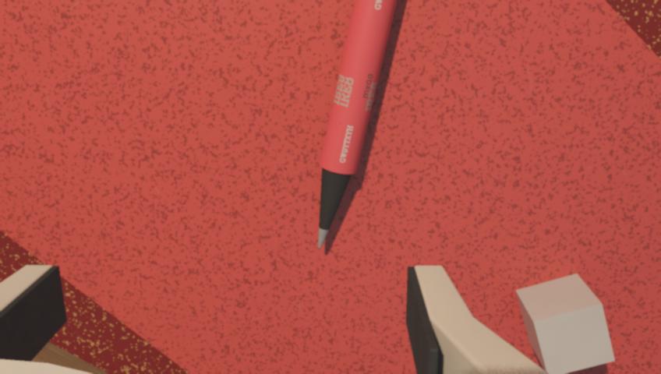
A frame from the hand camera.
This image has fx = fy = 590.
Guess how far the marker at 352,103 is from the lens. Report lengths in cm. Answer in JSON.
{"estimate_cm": 25.5}
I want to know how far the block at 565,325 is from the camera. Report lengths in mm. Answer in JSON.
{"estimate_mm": 268}
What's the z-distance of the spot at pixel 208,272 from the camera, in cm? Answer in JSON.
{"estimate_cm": 30.1}
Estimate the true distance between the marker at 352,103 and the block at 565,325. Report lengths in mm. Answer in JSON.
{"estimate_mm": 140}
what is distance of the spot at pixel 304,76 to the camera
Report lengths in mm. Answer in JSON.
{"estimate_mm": 270}
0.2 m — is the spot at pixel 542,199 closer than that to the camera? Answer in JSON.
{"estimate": false}
